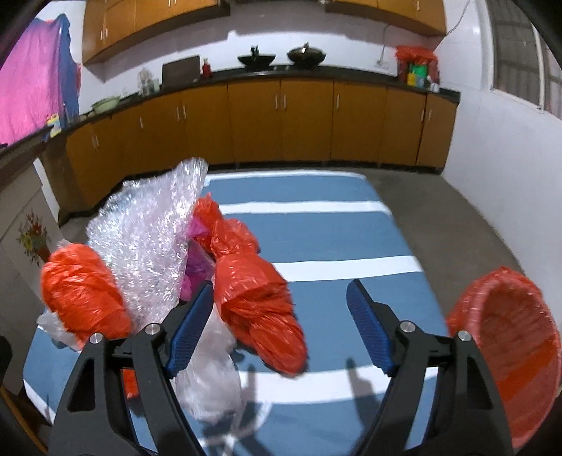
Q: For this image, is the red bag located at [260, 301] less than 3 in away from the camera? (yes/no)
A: No
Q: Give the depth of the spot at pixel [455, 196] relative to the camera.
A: Around 53.4 in
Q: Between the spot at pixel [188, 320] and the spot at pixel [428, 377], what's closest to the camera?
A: The spot at pixel [188, 320]
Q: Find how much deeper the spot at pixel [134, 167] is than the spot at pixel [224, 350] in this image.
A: Around 58.0 in
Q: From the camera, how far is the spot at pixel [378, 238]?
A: Around 11.1 in
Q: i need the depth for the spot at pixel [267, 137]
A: Around 60.0 in
